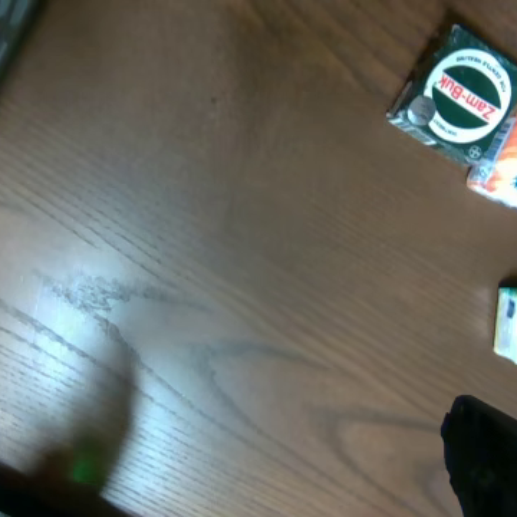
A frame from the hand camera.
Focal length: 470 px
From the image, the width of the green Zam-Buk box seen at (461, 95) is estimated at 65 millimeters.
